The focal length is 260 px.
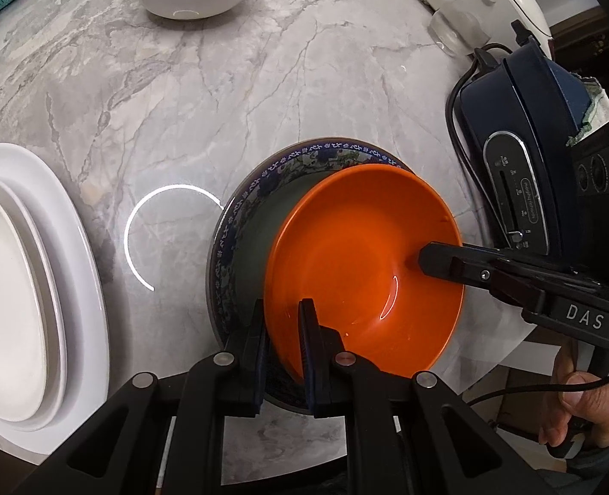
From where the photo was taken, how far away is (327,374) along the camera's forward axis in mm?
73

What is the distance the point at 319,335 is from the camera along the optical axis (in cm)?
9.0

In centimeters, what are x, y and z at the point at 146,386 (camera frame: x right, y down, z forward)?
(-4.4, 4.1, 5.8)

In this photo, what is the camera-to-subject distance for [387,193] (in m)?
0.129

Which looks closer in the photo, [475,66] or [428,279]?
[428,279]

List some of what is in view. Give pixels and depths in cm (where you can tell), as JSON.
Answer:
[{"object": "dark blue appliance", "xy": [523, 146]}, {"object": "blue-patterned plate", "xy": [249, 197], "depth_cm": 11.2}, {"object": "orange bowl", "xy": [360, 266], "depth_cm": 14.9}]

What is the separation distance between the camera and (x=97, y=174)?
0.400ft

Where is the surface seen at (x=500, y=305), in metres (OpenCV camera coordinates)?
(0.269, 0.079, 0.281)

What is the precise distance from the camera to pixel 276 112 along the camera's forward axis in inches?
6.69

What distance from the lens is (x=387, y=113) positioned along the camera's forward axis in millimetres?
211

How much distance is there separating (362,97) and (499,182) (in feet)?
0.573

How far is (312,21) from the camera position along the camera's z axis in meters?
0.189

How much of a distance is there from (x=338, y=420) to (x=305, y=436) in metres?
0.030

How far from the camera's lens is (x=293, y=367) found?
9.8cm

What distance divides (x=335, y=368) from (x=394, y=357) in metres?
0.081

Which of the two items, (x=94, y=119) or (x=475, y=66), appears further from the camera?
(x=475, y=66)

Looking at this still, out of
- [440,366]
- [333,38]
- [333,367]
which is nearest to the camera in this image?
[333,367]

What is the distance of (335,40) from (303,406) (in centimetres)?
29.3
